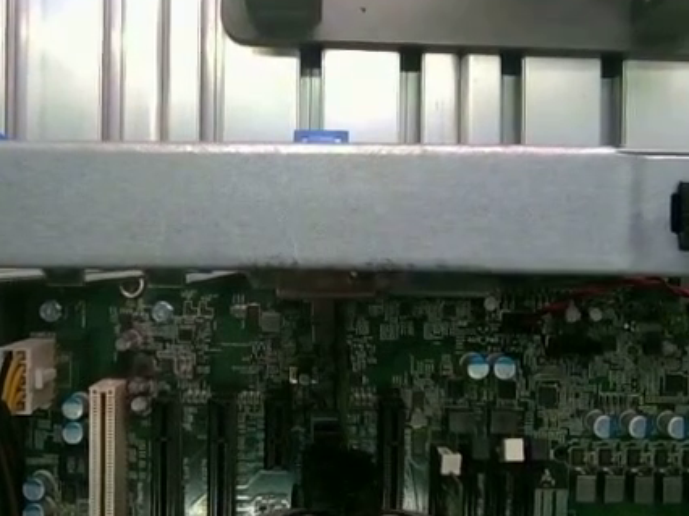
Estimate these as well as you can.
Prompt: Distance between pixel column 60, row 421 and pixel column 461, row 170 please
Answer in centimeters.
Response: Estimated: 19.9 cm.

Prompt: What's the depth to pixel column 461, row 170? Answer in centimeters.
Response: The depth is 8.4 cm.

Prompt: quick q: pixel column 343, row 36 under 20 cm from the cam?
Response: No

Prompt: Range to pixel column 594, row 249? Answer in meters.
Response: I'd say 0.085 m.

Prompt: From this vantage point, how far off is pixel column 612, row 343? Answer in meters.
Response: It's 0.237 m away.

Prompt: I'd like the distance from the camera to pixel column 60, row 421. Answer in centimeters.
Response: 22.6 cm.

